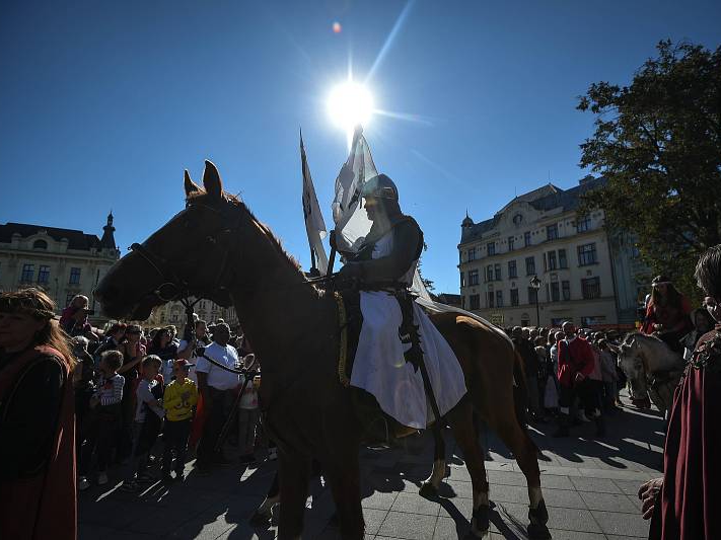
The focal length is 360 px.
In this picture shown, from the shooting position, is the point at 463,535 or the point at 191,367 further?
the point at 191,367

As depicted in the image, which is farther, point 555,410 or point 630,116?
point 630,116

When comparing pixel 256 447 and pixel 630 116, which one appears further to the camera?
pixel 630 116

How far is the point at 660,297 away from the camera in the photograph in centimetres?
485

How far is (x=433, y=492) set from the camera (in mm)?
4474

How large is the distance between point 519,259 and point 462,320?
46.6 meters

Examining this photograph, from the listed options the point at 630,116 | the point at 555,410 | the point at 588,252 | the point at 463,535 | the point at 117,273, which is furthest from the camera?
the point at 588,252

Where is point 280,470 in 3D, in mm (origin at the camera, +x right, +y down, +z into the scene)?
(-555, 1397, 2543)

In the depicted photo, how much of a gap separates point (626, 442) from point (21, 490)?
959cm

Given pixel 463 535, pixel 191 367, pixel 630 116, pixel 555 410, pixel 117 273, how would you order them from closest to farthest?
pixel 117 273, pixel 463 535, pixel 191 367, pixel 555 410, pixel 630 116

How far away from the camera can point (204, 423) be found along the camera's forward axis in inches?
247

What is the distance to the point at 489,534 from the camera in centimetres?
354

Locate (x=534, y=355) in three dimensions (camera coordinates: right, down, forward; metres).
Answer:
(5.00, 2.44, 10.15)

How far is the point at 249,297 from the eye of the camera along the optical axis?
101 inches

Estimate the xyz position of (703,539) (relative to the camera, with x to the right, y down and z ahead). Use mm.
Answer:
(1277, 1005, 1296)

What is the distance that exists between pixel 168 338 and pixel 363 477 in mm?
6000

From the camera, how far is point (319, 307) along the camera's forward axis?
2706mm

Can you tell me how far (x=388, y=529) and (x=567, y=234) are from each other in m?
44.7

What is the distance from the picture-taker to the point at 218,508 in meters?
4.43

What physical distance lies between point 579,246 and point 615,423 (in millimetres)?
36018

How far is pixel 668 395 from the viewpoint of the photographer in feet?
14.6

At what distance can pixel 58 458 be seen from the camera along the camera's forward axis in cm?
210

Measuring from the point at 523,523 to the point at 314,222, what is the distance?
153 inches
